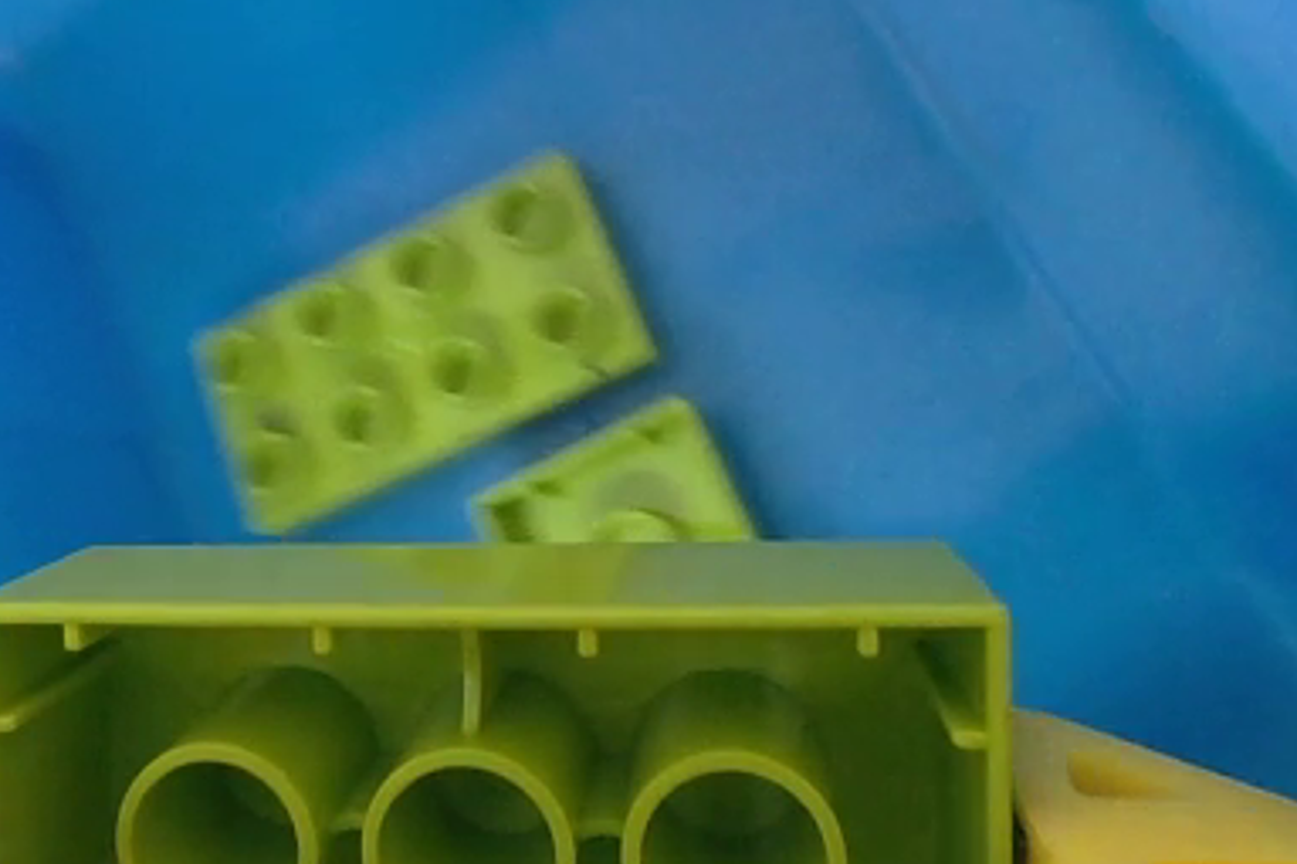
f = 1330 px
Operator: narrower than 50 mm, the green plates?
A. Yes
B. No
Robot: A
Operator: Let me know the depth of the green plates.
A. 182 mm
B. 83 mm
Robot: A
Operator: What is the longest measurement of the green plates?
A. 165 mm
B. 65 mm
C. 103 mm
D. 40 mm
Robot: B
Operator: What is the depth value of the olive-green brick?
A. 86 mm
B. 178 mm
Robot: A
